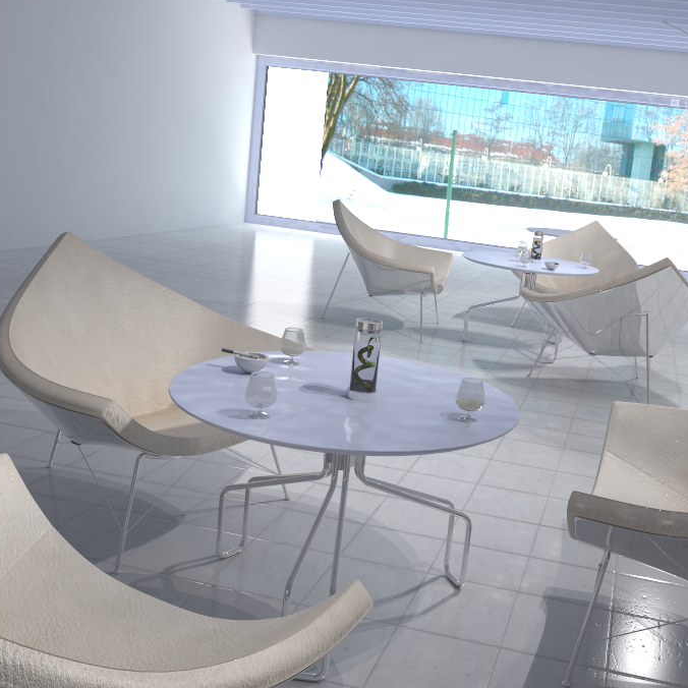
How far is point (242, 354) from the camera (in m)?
2.237
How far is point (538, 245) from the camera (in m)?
5.384
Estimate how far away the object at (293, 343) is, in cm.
236.8
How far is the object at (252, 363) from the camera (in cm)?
223.6
